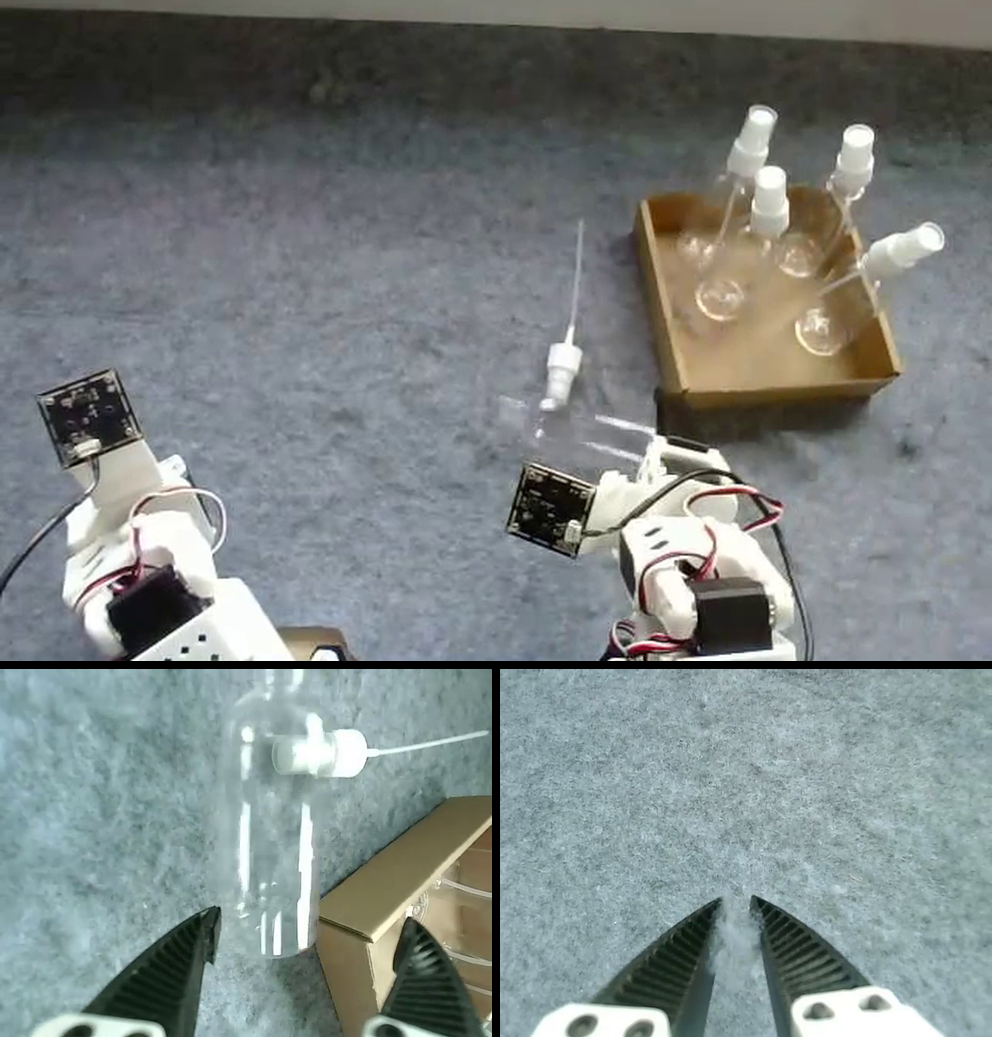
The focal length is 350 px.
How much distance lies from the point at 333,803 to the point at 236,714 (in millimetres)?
66

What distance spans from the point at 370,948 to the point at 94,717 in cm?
13.8

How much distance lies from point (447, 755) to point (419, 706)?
41 mm

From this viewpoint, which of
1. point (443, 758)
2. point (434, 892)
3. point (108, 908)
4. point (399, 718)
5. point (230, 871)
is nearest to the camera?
point (108, 908)

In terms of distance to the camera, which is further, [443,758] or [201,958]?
[443,758]

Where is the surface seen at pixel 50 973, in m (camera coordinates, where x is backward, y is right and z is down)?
(-0.121, -0.071, 0.042)

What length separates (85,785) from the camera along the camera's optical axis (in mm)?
116

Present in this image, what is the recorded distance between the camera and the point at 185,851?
13.8 cm

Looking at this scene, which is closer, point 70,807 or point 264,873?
point 70,807

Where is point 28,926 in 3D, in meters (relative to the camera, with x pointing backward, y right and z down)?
(-0.115, -0.075, 0.024)

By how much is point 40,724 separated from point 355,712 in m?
0.134

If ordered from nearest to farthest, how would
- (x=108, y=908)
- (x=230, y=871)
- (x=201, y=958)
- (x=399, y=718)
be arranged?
(x=201, y=958) → (x=108, y=908) → (x=230, y=871) → (x=399, y=718)

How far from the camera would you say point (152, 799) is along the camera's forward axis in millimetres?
128

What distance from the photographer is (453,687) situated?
20.3 cm

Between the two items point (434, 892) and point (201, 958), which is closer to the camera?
point (201, 958)

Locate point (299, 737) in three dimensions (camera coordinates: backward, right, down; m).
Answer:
(-0.153, 0.020, -0.051)

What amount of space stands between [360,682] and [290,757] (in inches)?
2.09

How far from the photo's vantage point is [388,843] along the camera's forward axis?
0.689 ft

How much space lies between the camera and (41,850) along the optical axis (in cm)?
11.3

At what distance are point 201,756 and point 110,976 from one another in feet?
0.302

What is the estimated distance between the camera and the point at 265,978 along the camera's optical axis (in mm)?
174

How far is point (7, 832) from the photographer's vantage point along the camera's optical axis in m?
0.107

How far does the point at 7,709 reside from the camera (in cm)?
10.2
